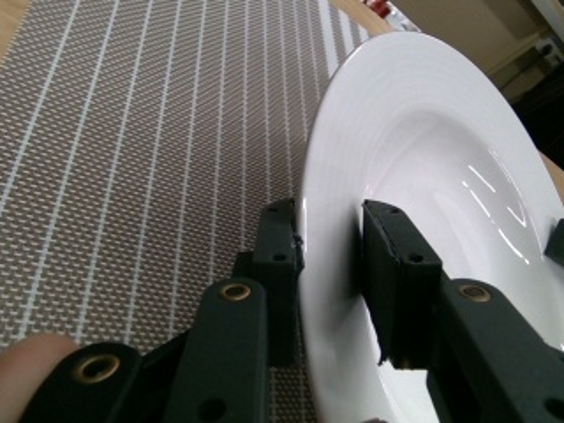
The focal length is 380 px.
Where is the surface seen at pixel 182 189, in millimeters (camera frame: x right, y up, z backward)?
(-37, 8, -145)

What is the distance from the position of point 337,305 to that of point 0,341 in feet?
0.269

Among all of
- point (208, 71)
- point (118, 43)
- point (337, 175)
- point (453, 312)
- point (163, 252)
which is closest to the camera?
point (453, 312)

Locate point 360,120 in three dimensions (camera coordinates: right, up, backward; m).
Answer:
(0.024, 0.027, -0.115)

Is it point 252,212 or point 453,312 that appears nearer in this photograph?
point 453,312

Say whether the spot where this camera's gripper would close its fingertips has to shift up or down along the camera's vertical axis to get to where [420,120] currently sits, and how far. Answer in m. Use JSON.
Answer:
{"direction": "up", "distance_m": 0.047}

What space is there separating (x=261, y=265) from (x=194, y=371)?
2.6 centimetres

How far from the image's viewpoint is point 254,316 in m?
0.064

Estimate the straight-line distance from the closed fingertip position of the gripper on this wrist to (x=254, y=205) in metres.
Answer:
0.057

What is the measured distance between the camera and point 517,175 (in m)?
0.199

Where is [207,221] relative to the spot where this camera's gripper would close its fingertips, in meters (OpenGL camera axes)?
(-0.042, 0.004, -0.032)

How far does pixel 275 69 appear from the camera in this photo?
0.214m

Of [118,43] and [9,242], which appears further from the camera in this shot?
[118,43]

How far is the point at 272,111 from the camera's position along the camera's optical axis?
197 millimetres

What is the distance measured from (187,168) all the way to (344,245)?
3.13 inches

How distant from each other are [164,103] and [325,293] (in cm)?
11.0

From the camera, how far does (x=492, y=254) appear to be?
19.5cm

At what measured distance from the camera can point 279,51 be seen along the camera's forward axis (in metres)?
0.224

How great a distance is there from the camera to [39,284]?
10.5cm

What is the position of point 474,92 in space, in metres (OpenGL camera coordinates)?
(0.095, 0.058, -0.183)

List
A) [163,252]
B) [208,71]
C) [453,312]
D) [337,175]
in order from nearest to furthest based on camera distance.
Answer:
[453,312] < [337,175] < [163,252] < [208,71]

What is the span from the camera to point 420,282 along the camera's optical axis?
72 mm

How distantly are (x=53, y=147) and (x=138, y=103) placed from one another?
0.124 feet

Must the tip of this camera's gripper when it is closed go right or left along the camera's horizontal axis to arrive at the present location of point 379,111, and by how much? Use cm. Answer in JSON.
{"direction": "right", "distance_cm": 2.0}

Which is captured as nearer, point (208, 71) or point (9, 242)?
point (9, 242)

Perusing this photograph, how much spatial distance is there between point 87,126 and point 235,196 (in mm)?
59

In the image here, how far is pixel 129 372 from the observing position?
5.6 centimetres
